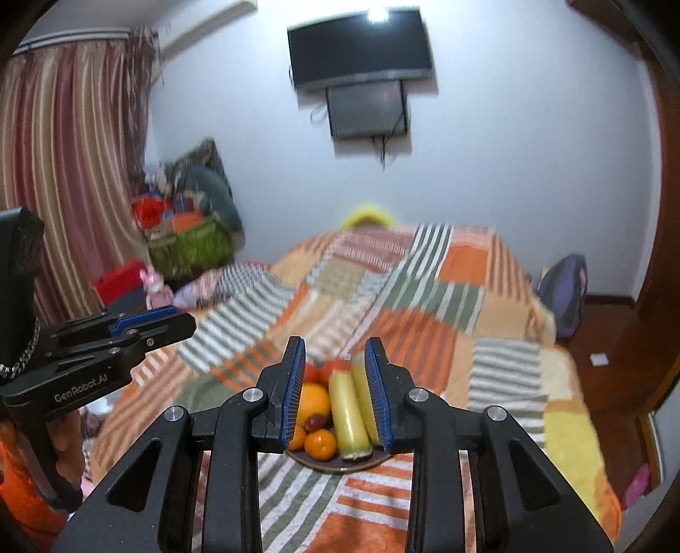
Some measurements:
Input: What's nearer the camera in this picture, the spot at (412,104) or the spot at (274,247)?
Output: The spot at (412,104)
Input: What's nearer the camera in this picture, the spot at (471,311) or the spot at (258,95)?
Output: The spot at (471,311)
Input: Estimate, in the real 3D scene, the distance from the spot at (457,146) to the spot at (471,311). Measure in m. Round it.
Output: 1.0 m
